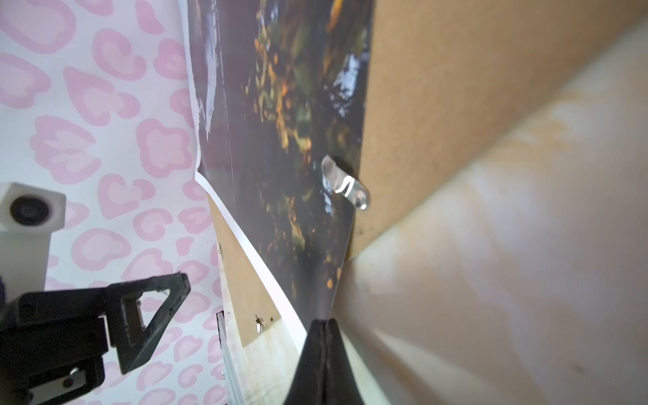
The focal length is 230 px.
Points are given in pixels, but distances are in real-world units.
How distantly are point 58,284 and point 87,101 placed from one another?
0.888 ft

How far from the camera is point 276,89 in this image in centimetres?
11.4

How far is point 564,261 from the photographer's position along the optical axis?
3.9 centimetres

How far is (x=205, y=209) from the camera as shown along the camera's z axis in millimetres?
445

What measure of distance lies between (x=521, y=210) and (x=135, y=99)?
0.465m

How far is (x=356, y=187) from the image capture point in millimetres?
76

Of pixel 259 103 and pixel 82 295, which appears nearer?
pixel 259 103

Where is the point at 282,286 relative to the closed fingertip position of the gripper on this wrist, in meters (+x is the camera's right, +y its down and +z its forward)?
(-0.024, -0.001, 0.052)

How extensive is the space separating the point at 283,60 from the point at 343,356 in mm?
114

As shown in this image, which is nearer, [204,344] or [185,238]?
[185,238]

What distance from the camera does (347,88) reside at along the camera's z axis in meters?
0.072

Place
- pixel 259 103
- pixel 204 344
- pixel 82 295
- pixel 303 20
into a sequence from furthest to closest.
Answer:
1. pixel 204 344
2. pixel 82 295
3. pixel 259 103
4. pixel 303 20

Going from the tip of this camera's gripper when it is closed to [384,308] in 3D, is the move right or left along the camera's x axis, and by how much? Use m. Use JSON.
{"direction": "right", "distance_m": 0.022}

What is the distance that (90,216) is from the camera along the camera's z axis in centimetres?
35.5

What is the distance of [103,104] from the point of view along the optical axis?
1.073ft

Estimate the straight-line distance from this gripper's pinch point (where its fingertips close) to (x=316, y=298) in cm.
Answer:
1.8

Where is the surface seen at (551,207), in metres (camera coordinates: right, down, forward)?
(0.041, 0.001, 0.040)

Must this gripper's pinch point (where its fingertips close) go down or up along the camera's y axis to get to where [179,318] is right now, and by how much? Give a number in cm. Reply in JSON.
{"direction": "down", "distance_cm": 17.7}

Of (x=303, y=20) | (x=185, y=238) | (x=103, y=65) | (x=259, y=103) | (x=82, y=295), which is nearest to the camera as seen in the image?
(x=303, y=20)

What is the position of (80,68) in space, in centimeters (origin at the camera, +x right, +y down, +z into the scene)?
(-32.5, -17.1, 30.5)

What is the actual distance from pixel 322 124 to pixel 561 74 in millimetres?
63

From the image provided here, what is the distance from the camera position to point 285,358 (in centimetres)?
16.8

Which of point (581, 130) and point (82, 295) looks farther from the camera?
point (82, 295)

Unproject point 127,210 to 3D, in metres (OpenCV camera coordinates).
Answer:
(-0.325, 0.011, 0.379)

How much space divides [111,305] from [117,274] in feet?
0.923

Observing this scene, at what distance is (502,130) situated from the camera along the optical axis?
0.043 metres

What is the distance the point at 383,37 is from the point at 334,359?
0.087 meters
